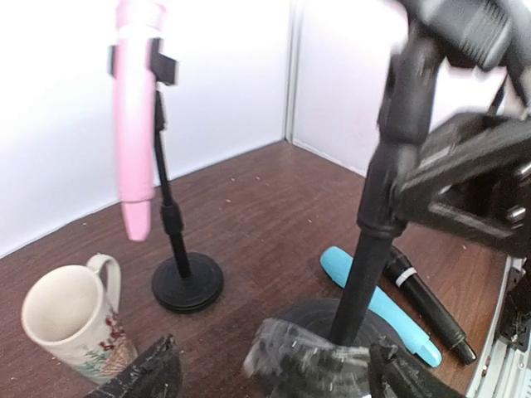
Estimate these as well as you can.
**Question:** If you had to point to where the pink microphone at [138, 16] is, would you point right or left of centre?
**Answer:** Left

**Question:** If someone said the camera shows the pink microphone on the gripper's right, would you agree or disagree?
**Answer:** Disagree

